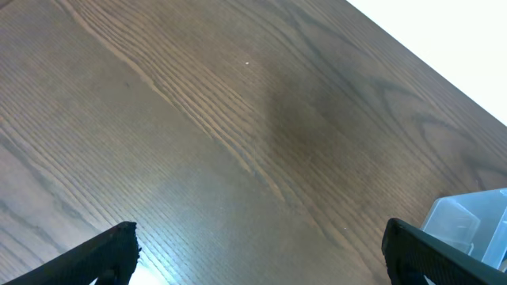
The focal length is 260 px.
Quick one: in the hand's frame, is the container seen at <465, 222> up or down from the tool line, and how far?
21.0 centimetres down
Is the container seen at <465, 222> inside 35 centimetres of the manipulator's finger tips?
no
